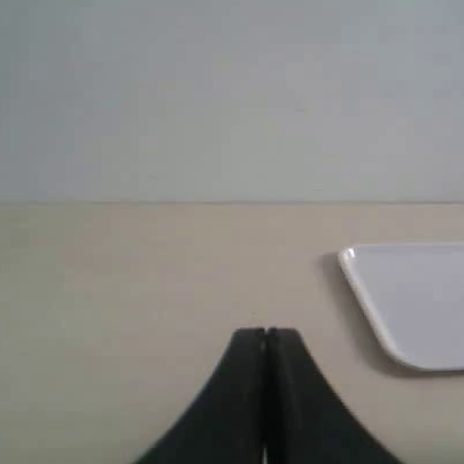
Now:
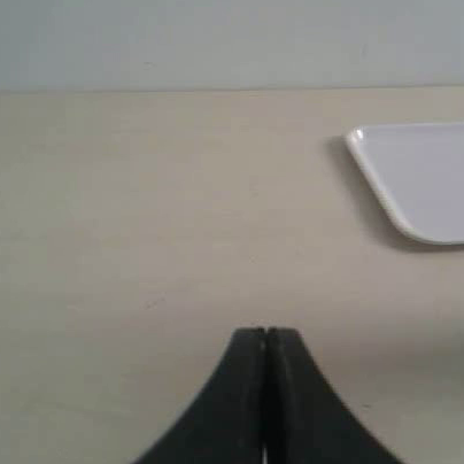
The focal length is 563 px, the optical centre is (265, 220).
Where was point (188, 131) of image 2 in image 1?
[191, 246]
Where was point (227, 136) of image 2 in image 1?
[228, 251]
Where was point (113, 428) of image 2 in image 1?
out of view
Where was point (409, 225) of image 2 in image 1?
[397, 349]
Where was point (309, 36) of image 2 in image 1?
[305, 159]
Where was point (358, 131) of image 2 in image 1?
[350, 249]
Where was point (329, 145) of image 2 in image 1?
[321, 263]
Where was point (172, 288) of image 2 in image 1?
[171, 412]
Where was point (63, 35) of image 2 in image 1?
[81, 155]
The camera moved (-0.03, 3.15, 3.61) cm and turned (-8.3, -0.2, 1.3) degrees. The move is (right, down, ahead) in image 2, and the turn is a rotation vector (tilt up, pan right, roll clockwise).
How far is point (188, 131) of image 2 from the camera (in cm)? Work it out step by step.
Match in image 1: (191, 246)
Lens distortion: small
Corrected for the turn = (191, 246) rotated by (8.3, 0.2, -1.3) degrees = (192, 166)
Disparity in y = 166 − 131 = 35 px
Pixels from centre = 166 − 220 = -54 px
Depth = (focal length × move down − pixels from centre × move ahead) ÷ disparity = (563 × 3.15 − (-54) × 3.61) ÷ 35 = (1773.45 − (-194.94)) ÷ 35 = 1968.39 ÷ 35 = 56.2 cm
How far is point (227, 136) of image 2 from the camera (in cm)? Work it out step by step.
Match in image 1: (228, 251)
Lens distortion: small
Corrected for the turn = (228, 251) rotated by (8.3, 0.2, -1.3) degrees = (230, 170)
Disparity in y = 170 − 136 = 34 px
Pixels from centre = 170 − 220 = -50 px
Depth = (focal length × move down − pixels from centre × move ahead) ÷ disparity = (563 × 3.15 − (-50) × 3.61) ÷ 34 = (1773.45 − (-180.5)) ÷ 34 = 1953.95 ÷ 34 = 57.5 cm
